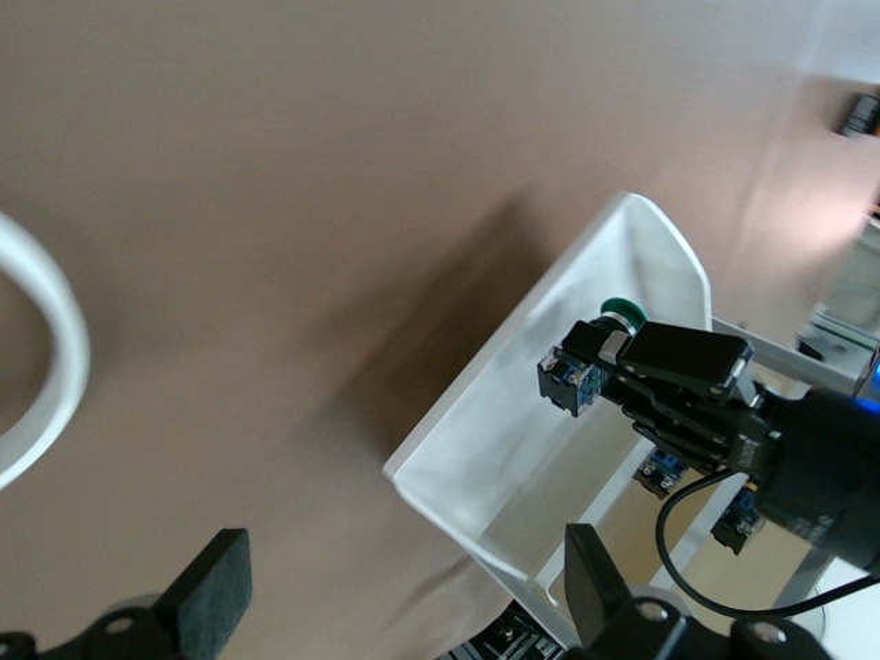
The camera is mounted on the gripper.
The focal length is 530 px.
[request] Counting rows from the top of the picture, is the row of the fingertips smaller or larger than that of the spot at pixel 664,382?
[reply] The row number is larger for the fingertips.
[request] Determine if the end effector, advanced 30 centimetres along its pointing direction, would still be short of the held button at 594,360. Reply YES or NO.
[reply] NO
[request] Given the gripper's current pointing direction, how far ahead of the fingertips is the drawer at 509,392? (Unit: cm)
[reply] Ignoring sideways offset, the drawer at 509,392 is ahead of the fingertips along the gripper's axis by 25.0 centimetres.
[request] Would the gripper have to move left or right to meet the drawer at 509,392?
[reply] To center on the drawer at 509,392, the arm must translate right.
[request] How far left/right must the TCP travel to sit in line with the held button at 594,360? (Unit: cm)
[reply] The left-right offset of the held button at 594,360 with respect to the end effector is 11.2 centimetres to the right.
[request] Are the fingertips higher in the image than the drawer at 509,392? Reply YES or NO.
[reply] NO.
